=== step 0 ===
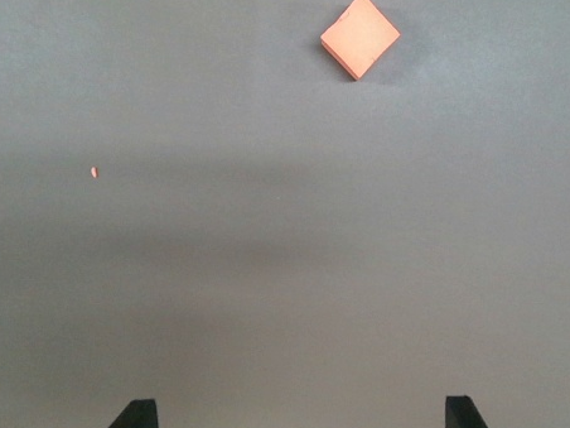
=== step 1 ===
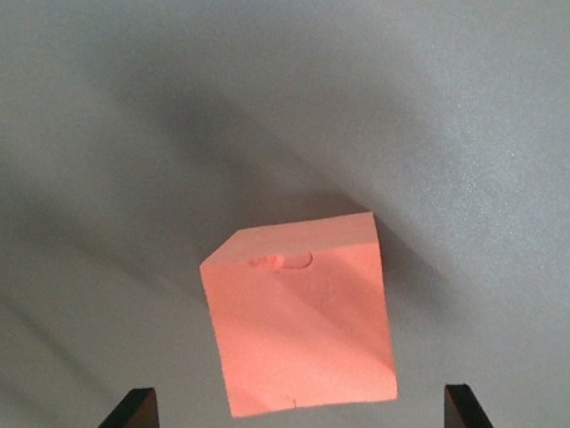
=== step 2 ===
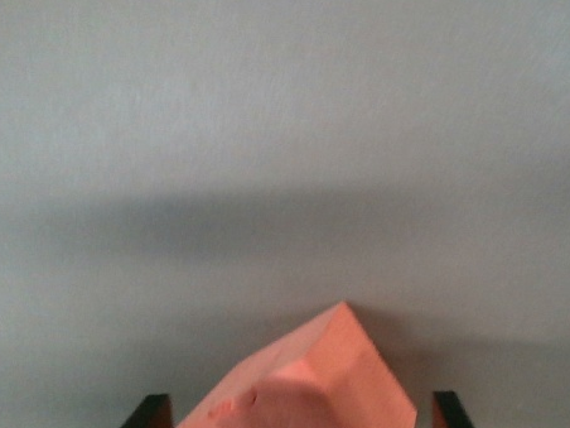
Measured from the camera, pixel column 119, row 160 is 24 cm away.
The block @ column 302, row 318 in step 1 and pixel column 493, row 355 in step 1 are 11 cm apart.
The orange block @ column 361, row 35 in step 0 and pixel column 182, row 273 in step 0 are 38 cm apart.
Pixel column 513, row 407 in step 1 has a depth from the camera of 22 cm.
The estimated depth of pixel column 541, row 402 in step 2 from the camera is 20 cm.
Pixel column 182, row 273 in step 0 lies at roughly 66 cm from the camera.
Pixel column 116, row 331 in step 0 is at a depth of 70 cm.
